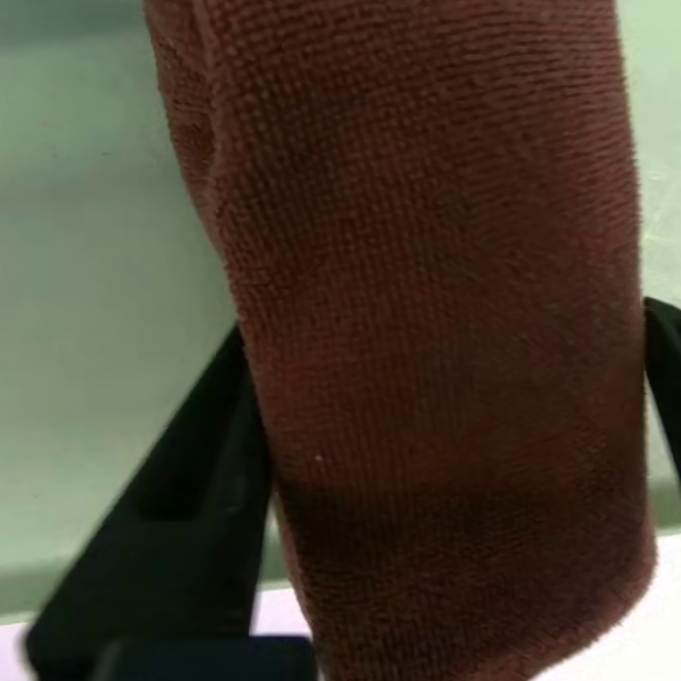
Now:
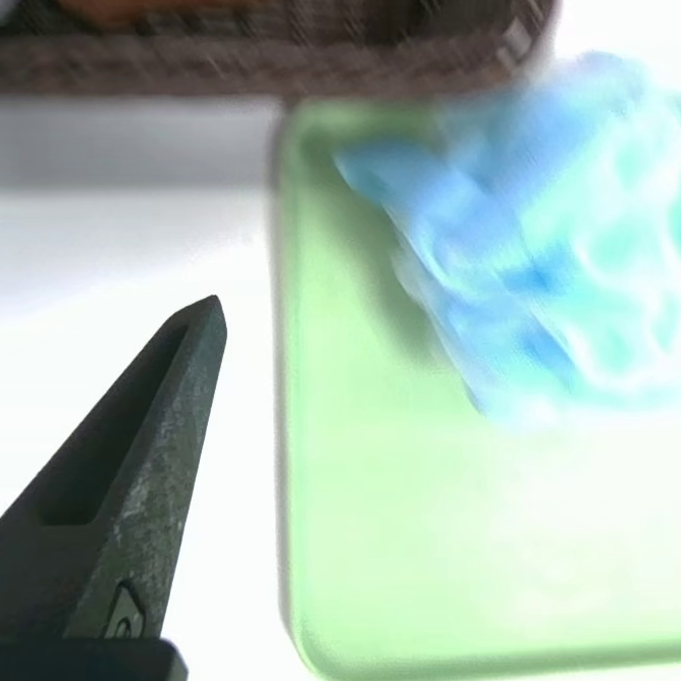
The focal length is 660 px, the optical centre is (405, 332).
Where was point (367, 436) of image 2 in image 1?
out of view
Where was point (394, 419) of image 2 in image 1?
out of view
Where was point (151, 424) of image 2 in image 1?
on the gripper
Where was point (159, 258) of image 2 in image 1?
out of view
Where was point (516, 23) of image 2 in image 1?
out of view
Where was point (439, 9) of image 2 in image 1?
out of view
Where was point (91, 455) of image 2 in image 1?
on the gripper
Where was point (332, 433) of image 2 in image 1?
out of view
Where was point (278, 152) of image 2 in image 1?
out of view
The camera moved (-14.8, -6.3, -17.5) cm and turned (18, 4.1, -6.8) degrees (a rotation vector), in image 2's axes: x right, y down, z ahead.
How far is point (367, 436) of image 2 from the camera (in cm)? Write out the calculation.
Match in image 1: out of view, so can't triangulate
Estimated depth ~ 30.5 cm
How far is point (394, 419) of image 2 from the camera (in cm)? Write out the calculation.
Match in image 1: out of view, so can't triangulate
Estimated depth ~ 30.7 cm
